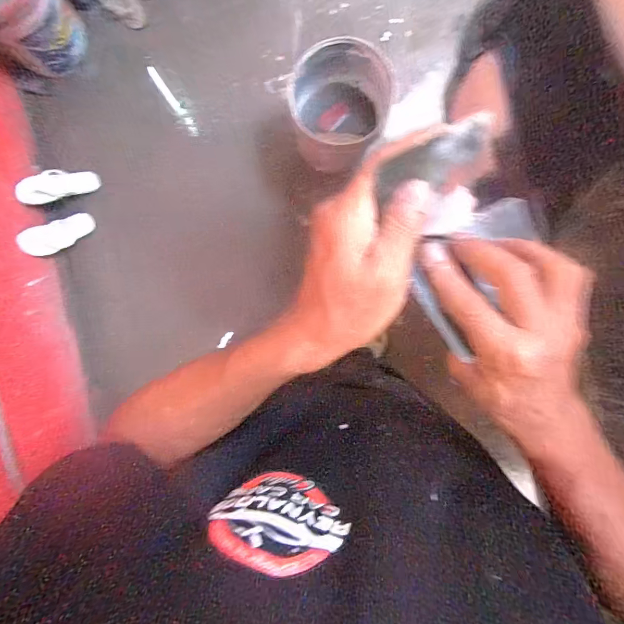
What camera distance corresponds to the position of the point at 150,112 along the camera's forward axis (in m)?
1.722

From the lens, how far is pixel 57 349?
1.193 metres

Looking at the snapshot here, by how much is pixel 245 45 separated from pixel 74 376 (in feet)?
5.018

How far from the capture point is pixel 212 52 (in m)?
1.618

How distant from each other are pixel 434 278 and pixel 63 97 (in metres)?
1.730

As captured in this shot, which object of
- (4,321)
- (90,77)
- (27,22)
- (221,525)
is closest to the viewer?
(221,525)

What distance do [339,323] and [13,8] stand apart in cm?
157.1

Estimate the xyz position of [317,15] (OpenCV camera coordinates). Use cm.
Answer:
(2.3, -126.1, 155.0)

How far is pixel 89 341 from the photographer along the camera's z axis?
1.298m

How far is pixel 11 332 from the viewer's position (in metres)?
1.031

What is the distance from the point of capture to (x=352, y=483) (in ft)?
1.212

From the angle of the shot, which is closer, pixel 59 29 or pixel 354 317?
pixel 354 317

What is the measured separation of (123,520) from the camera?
0.902 ft

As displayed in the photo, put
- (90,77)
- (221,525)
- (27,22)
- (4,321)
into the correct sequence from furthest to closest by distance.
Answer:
(90,77) > (27,22) > (4,321) > (221,525)

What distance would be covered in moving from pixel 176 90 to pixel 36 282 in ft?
3.700

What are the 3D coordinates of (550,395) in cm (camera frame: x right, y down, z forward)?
(15.8, 5.4, 25.8)

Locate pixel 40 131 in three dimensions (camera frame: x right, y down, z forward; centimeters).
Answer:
(-99.3, -66.1, 131.5)

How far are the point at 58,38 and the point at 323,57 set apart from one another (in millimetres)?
934

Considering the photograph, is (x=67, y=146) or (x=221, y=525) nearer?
(x=221, y=525)

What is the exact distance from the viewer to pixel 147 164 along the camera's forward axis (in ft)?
5.916

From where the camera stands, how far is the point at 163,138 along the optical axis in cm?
181.4

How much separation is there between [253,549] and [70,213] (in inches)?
58.41

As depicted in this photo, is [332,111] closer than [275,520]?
No
